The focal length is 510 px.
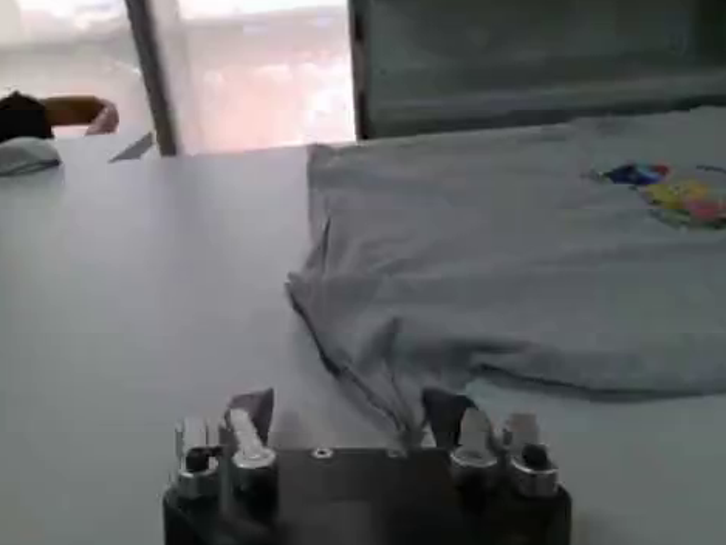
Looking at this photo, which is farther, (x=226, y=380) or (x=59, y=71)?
(x=59, y=71)

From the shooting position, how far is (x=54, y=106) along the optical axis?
1.581m

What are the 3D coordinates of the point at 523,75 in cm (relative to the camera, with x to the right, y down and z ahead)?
(40.1, -49.7, 132.6)

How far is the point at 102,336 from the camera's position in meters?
0.298

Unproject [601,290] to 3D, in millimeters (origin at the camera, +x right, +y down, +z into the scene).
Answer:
(136, 10, 307)

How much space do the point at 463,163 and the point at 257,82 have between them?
1341mm

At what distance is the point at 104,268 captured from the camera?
0.380 m

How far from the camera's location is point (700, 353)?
0.254m

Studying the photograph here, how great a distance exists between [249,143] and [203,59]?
0.309 meters

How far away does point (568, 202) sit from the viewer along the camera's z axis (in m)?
0.431

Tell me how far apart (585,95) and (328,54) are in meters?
0.837

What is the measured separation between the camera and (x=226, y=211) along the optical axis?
0.468m

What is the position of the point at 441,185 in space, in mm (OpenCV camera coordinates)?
(72, -82, 487)

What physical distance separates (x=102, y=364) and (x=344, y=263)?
16.4cm

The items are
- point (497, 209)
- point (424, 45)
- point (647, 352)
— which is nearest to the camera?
point (647, 352)

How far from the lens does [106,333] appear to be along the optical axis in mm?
301

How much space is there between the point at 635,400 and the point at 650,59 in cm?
142.0

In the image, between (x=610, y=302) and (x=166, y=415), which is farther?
(x=610, y=302)

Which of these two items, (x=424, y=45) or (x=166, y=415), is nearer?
(x=166, y=415)

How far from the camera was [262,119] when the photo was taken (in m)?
1.744

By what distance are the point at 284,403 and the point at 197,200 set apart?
32.4 centimetres

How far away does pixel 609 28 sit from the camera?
1.441 m

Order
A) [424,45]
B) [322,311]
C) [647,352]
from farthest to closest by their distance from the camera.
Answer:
[424,45], [322,311], [647,352]
